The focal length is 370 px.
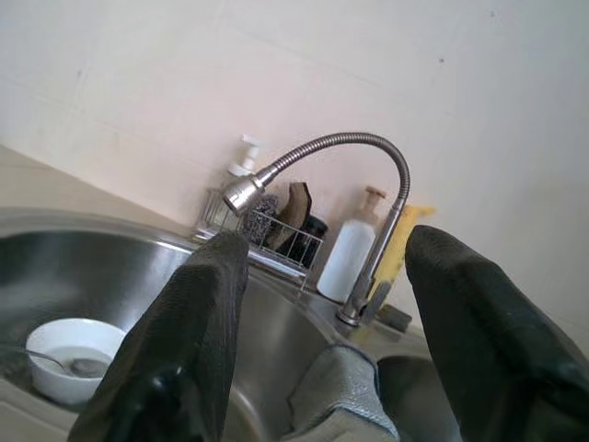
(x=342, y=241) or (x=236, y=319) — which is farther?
(x=342, y=241)

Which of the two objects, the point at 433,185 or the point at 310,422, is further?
the point at 433,185

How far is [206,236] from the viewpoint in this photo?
0.595 meters

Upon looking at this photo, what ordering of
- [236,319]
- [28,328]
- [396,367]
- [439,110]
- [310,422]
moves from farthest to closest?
[439,110] → [396,367] → [28,328] → [310,422] → [236,319]

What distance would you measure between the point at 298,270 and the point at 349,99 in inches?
11.73

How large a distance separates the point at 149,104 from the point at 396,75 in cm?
43.0

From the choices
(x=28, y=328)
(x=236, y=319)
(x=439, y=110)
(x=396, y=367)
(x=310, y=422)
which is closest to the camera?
(x=236, y=319)

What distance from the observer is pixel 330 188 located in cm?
64.5

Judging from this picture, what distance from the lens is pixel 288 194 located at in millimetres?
644

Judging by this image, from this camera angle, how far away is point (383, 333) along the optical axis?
21.79 inches

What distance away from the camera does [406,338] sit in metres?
0.578

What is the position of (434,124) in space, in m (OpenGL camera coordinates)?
(0.236, 0.151, -0.624)

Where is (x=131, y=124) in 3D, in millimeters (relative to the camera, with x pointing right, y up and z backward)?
(-289, 161, -666)

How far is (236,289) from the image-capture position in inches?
3.28

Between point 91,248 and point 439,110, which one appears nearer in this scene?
point 91,248

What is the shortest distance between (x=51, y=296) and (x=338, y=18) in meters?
0.590

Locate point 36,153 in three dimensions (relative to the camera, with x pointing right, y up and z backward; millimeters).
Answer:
(-471, 113, -685)

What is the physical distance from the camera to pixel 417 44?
0.619m

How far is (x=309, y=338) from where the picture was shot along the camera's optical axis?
487mm

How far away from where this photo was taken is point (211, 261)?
0.075m

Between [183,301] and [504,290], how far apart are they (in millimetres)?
56

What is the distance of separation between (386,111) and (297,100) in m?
0.151

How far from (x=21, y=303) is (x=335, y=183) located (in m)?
0.464
